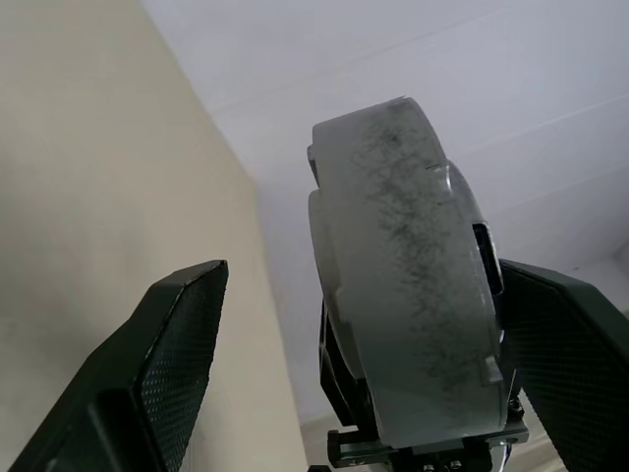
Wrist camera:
What's the depth of point column 605, row 130 in this frame, in inches? Just the number.
=> 33.3
Which object has the greater depth, point column 470, row 224 or point column 521, row 146?
=> point column 521, row 146
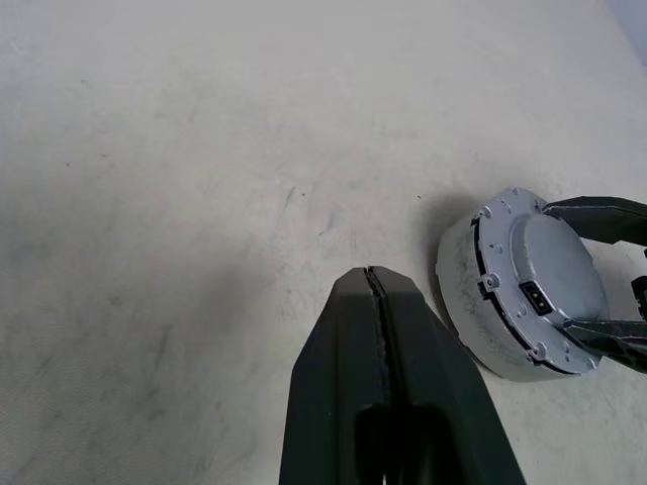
What's the depth of point column 171, row 70 in this frame, in inches? Just the number.
=> 7.2
Which object has the greater depth, point column 642, row 224 or point column 42, row 399?
=> point column 642, row 224
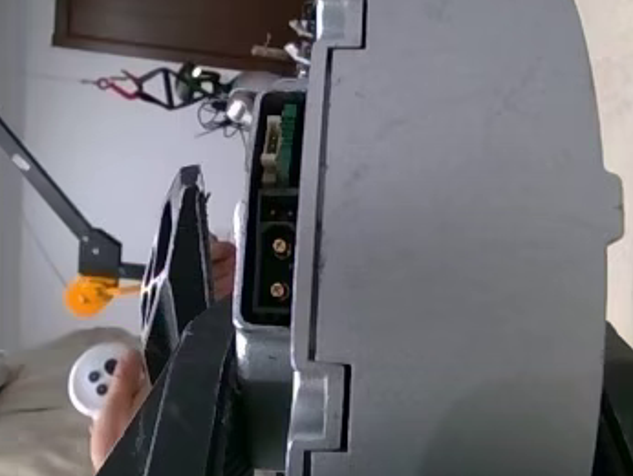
What's the depth of point column 405, row 383 in this frame, in inches? Just the number.
=> 2.5
Which object has the greater depth, point column 551, row 238 or point column 268, row 110?
=> point column 268, row 110
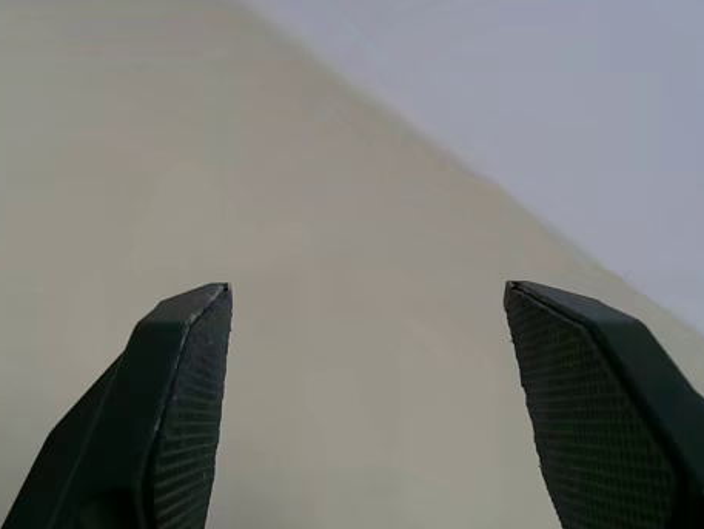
What's the depth of point column 555, row 326 in this frame, in inches? Just the number.
=> 3.4
Which object has the greater depth, point column 176, row 377 or point column 222, row 313?
=> point column 222, row 313
